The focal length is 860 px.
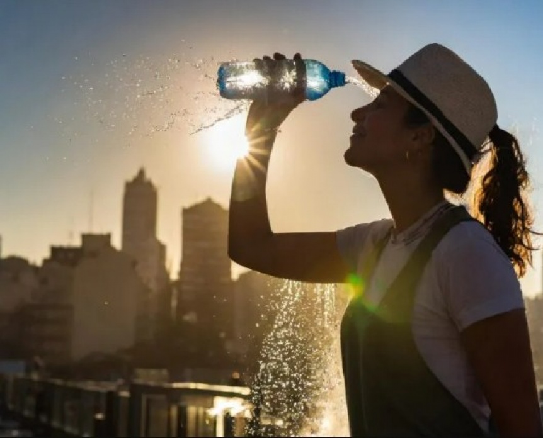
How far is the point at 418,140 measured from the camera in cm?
188

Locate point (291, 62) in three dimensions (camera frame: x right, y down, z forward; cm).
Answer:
(5, -41, 226)

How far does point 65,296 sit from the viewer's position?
72.6 meters

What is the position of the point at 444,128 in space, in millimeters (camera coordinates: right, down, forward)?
(370, -193, 1844)

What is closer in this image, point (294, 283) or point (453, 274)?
point (453, 274)

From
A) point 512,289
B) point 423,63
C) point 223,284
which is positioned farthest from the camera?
point 223,284

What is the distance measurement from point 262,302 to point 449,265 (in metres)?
2.62

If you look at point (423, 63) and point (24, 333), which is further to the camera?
point (24, 333)

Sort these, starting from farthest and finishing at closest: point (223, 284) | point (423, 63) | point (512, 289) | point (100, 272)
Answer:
point (100, 272) > point (223, 284) > point (423, 63) > point (512, 289)

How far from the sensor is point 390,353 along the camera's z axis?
64.4 inches

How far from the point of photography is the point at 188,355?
19.3m

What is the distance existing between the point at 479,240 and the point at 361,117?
468 mm

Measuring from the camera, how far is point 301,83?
2246mm

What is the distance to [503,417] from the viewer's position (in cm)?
155

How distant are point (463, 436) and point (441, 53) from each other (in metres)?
0.82

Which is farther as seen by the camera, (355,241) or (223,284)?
(223,284)

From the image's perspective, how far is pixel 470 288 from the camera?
5.09ft

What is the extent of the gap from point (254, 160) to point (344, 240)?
33 cm

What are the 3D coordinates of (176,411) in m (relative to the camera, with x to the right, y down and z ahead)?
(-0.67, 1.37, 6.11)

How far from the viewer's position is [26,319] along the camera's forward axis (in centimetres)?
6550

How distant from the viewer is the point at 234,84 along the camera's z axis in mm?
2633

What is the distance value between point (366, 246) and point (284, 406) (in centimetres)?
244

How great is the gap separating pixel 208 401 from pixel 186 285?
466 inches
